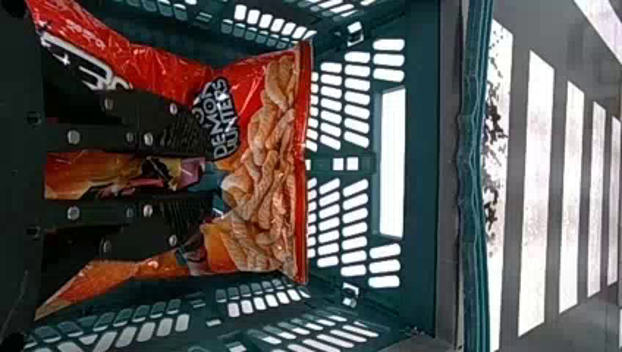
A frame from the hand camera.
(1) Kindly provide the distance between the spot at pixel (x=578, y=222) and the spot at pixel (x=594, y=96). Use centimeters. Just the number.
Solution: 152.3
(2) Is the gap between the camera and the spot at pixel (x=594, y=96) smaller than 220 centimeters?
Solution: No.
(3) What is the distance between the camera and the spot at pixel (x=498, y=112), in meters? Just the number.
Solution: 2.172
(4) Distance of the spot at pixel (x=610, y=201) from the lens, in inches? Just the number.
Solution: 164.0
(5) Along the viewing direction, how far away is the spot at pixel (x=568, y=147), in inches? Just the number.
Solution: 121.9
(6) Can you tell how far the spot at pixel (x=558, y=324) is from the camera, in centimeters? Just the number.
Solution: 298.3
